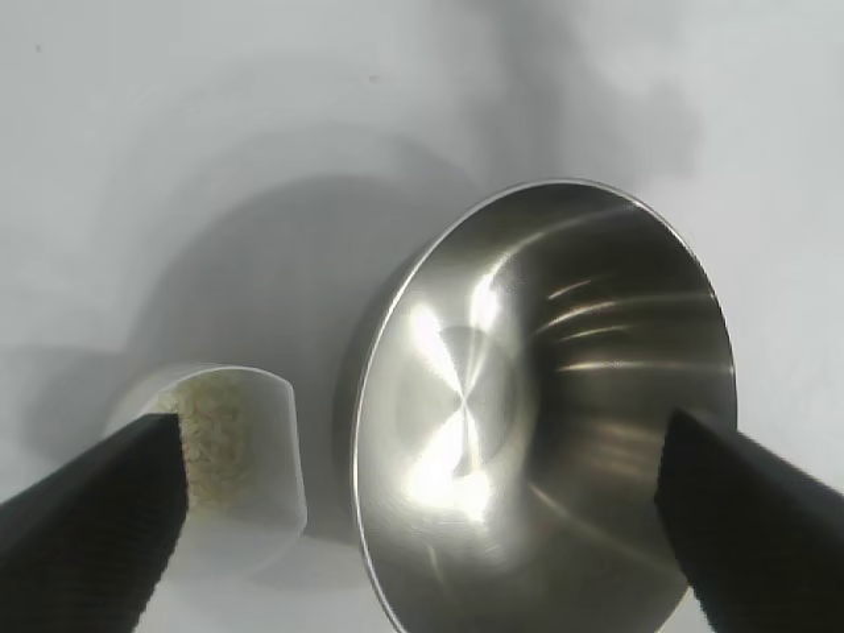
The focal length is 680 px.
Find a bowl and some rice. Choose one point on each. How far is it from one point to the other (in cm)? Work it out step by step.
Bowl: at (537, 346), depth ≈ 37.2 cm
Rice: at (206, 401), depth ≈ 29.8 cm
Gap across the image ≈ 15.7 cm
Depth gap = 37.2 - 29.8 = 7.4 cm
Straight-line distance = √(gap across the image² + depth gap²) = √(15.7² + 7.4²) = 17.4 cm
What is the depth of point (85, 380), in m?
0.28
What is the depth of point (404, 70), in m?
0.37
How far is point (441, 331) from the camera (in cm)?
36.0
